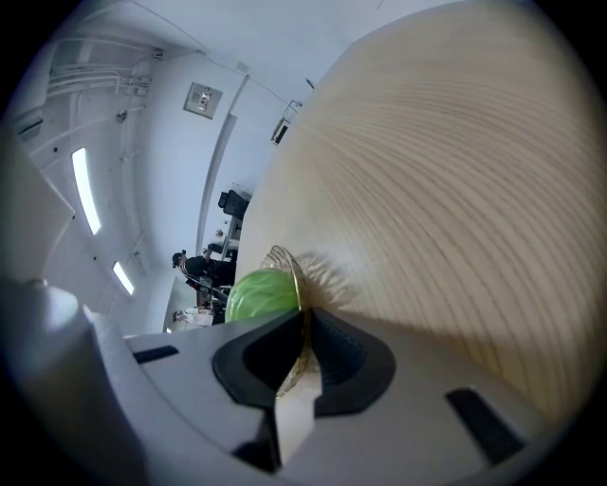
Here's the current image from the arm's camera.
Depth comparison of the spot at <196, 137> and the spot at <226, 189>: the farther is the spot at <226, 189>.
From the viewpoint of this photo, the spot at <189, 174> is 2.2 m away.
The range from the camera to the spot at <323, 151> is 0.2 m.
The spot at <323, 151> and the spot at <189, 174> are 3.3 m apart.
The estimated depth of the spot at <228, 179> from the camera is 2.5 m.
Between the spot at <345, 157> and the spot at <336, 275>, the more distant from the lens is the spot at <345, 157>.
